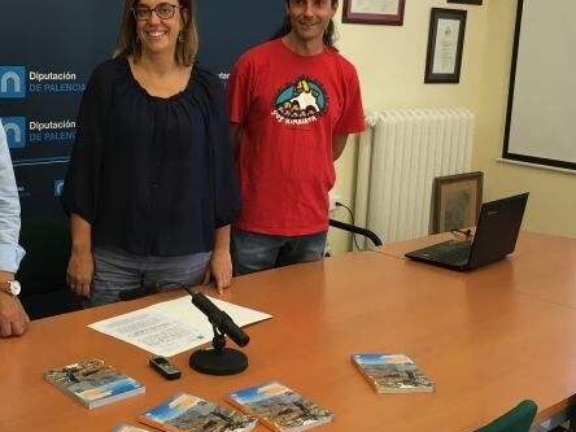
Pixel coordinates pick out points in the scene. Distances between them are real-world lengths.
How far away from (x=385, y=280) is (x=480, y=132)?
9.80ft

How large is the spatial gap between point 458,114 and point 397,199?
742 mm

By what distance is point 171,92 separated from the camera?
7.37 ft

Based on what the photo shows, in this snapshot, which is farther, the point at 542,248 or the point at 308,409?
the point at 542,248

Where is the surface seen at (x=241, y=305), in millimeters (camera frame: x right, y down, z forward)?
(-130, 250, 2274)

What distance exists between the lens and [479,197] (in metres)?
5.24

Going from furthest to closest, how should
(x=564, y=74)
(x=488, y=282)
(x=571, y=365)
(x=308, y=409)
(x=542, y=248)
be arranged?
(x=564, y=74) > (x=542, y=248) > (x=488, y=282) > (x=571, y=365) > (x=308, y=409)

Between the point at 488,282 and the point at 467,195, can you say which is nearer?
the point at 488,282

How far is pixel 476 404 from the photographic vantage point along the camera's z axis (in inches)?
70.6

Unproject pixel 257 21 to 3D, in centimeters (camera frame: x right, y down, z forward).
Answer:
(-14, -91, 373)

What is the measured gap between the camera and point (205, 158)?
2.29m

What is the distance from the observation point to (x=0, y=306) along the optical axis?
6.23ft

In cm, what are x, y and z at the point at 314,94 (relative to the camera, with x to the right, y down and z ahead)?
(9, -42, 279)

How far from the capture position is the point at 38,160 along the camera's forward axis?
305cm

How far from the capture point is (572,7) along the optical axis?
4.78 meters

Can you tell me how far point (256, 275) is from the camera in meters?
2.55

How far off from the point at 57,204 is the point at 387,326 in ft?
5.05

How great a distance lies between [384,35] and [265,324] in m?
2.89

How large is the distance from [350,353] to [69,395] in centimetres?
69

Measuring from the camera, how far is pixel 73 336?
196 centimetres

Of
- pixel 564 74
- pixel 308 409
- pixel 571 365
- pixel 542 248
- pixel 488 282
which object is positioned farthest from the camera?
pixel 564 74

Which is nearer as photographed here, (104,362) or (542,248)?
(104,362)

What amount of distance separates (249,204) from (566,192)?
2.86 m
